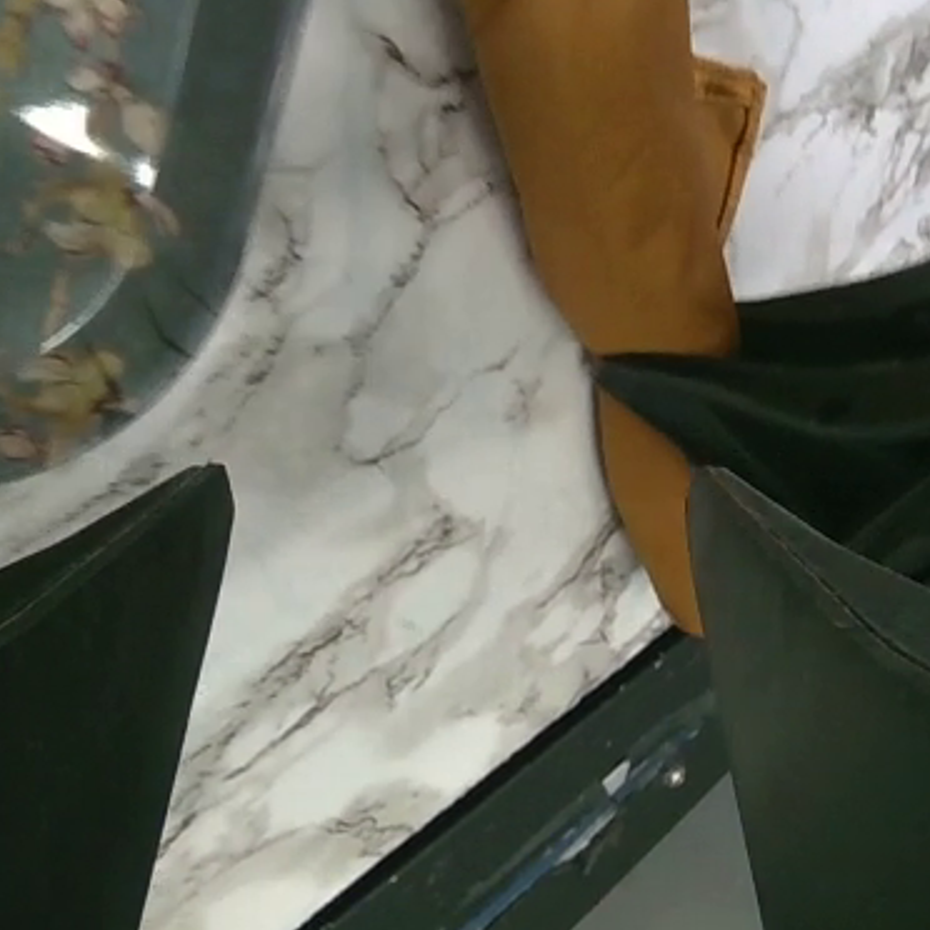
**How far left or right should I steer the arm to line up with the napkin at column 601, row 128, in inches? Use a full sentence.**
Centering the tool tip on the napkin at column 601, row 128 calls for a sideways translation of 1.1 inches to the right.

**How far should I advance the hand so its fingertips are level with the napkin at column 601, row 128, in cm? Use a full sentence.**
The approach-axis offset between the TCP and the napkin at column 601, row 128 is 8.9 centimetres.

